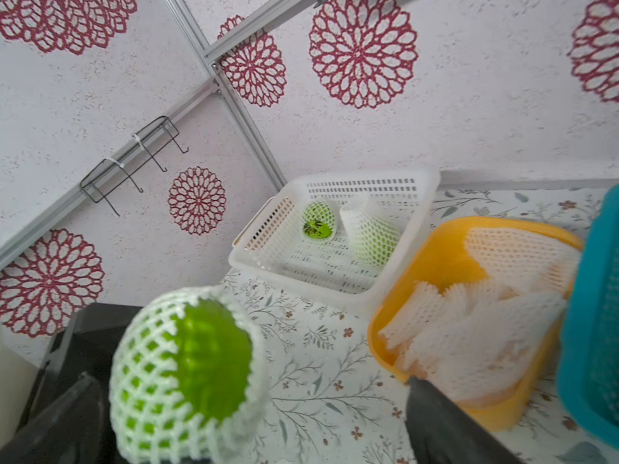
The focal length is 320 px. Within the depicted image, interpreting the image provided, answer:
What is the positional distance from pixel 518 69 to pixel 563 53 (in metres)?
0.048

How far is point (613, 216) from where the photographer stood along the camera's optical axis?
361 millimetres

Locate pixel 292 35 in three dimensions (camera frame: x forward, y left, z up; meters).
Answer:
(0.638, 0.039, 0.378)

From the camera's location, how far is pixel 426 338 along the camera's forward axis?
15.15 inches

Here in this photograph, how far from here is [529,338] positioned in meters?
0.340

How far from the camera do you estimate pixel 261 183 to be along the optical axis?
95.7 cm

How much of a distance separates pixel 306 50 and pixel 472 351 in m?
0.570

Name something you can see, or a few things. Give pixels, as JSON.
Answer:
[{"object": "white foam net", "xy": [144, 446]}]

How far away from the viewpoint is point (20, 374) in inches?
5.37

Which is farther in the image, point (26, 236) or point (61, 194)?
point (61, 194)

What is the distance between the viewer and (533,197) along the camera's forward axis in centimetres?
55.8

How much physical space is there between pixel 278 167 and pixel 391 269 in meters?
0.607

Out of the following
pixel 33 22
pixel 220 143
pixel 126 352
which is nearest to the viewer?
pixel 126 352

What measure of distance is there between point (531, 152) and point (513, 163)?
0.103 ft

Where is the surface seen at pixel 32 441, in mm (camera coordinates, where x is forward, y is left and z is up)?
(61, 61, -43)

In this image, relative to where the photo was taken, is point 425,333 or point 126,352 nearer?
point 126,352

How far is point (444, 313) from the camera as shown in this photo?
0.427 m

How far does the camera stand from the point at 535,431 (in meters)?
0.358
